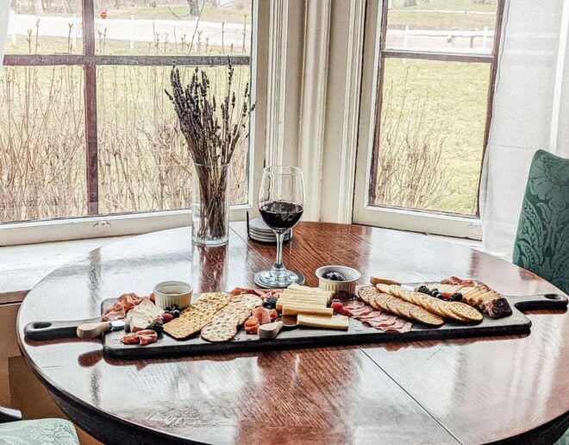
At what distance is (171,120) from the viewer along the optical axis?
8.93ft

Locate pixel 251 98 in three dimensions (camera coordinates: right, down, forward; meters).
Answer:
(-0.12, -0.46, 2.82)

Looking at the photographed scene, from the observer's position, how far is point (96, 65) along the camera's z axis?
259 cm

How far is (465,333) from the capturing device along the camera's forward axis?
153 centimetres

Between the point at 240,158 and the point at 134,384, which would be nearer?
the point at 134,384

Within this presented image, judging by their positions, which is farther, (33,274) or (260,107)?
(260,107)

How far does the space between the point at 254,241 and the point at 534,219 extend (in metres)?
0.84

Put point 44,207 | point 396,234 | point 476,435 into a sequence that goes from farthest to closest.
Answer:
point 44,207 > point 396,234 > point 476,435

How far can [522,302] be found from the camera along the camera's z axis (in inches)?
66.0

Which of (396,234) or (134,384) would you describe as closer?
(134,384)

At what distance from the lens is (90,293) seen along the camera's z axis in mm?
1684

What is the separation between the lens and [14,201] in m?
2.56

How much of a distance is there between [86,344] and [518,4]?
1.84 meters

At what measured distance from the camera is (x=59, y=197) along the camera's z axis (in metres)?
2.64

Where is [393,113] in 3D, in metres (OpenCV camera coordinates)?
(0.41, -0.41, 2.87)

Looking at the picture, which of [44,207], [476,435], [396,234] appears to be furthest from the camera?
[44,207]

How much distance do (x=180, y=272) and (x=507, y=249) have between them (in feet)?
4.44

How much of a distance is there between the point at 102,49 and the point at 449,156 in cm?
132

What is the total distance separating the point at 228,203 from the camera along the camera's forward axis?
203 cm

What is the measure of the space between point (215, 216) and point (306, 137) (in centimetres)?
91

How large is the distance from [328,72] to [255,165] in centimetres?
44

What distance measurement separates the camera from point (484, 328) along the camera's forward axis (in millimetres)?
1534

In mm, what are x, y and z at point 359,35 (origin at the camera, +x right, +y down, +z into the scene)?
(271, -677, 2754)
